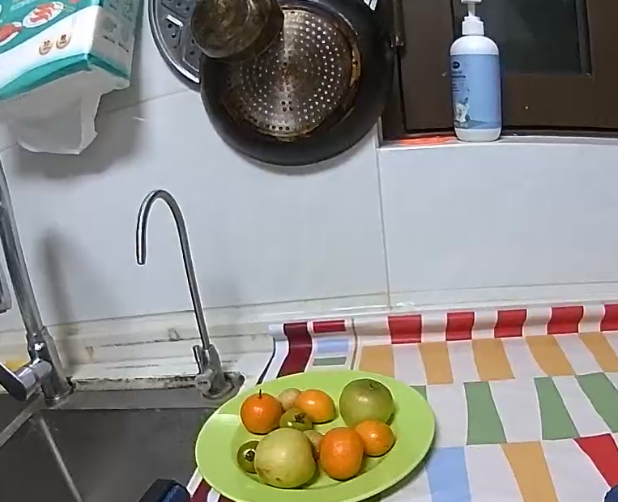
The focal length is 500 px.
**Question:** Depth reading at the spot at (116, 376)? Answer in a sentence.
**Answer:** It's about 26.4 in away.

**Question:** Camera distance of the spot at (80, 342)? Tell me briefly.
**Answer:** Depth: 28.6 in.

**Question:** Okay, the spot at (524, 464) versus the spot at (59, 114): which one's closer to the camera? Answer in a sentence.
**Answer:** The spot at (524, 464) is nearer the lens.

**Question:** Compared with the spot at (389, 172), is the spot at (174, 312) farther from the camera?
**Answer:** Yes

